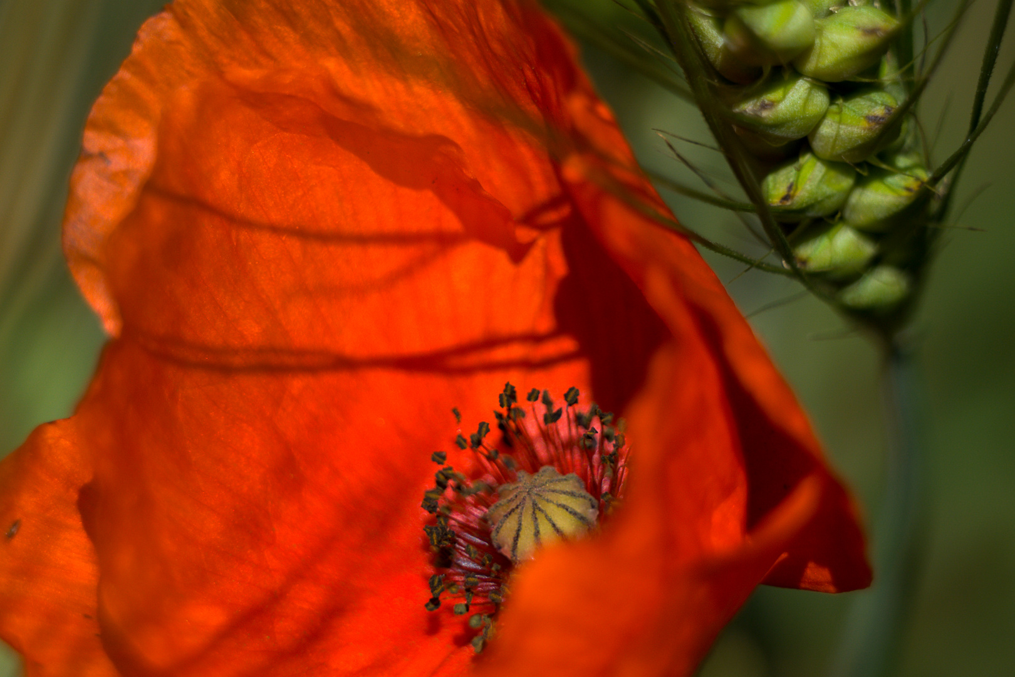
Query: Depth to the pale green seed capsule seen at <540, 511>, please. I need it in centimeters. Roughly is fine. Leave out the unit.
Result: 11
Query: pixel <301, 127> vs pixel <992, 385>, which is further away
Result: pixel <992, 385>
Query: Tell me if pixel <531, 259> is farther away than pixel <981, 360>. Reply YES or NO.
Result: NO
